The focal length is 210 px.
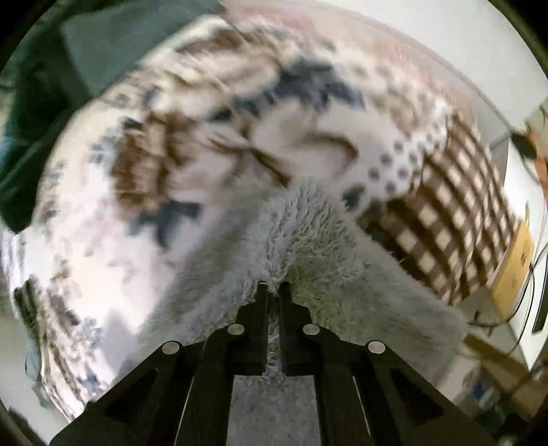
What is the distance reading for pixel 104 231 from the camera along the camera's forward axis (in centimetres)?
25.3

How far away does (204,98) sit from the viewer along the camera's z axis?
0.24 meters

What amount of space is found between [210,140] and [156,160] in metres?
0.08

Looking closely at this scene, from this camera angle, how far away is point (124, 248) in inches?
9.40

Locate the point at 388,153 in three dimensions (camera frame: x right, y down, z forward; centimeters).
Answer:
(12.4, -8.4, 18.2)

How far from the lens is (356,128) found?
19.1 cm

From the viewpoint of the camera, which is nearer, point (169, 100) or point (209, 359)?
point (209, 359)

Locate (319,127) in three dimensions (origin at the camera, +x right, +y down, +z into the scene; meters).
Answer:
(0.054, -0.114, 0.200)

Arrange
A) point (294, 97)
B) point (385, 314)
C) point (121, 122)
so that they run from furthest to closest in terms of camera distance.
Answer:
point (121, 122), point (294, 97), point (385, 314)

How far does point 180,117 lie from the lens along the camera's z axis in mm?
246

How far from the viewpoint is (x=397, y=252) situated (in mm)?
175

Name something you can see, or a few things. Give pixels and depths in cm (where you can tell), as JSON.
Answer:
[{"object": "cardboard box", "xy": [514, 264]}, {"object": "brown checked blanket", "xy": [455, 213]}, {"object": "grey pants", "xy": [308, 247], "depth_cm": 15.7}]

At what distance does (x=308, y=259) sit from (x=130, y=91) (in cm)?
46.3

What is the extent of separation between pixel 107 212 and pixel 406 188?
394 mm

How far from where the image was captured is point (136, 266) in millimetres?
229

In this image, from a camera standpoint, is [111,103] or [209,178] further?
[111,103]

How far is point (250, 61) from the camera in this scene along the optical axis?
0.23m

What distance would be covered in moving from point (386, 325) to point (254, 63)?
349mm
